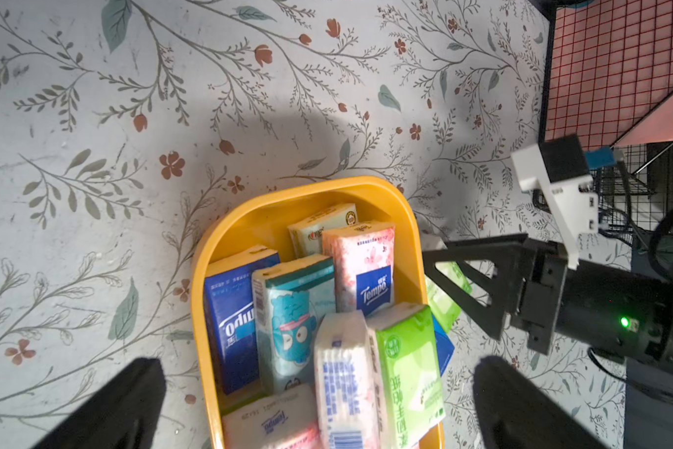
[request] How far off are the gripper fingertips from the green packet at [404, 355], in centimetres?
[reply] 13.0 cm
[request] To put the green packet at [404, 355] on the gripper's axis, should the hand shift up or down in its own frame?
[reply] down
